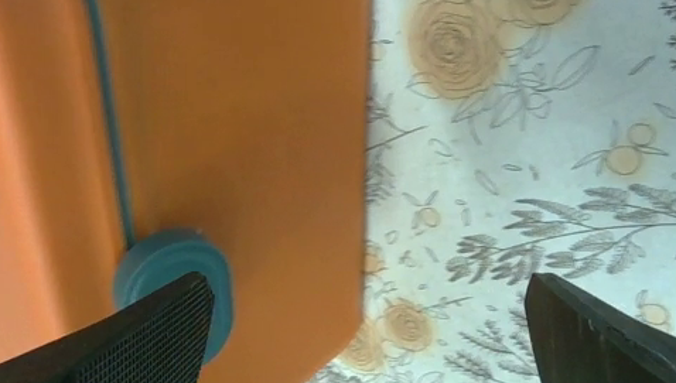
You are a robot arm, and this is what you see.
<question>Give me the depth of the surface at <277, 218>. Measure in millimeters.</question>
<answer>236 millimeters.</answer>
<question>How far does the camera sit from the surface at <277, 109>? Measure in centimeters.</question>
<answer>21.9 centimeters.</answer>
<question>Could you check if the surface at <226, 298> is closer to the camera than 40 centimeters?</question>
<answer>Yep.</answer>
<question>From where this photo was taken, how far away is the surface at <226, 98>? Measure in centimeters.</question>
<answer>19.8 centimeters.</answer>
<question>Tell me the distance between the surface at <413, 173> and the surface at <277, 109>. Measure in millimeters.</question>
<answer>78 millimeters.</answer>
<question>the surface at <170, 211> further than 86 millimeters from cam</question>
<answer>Yep.</answer>
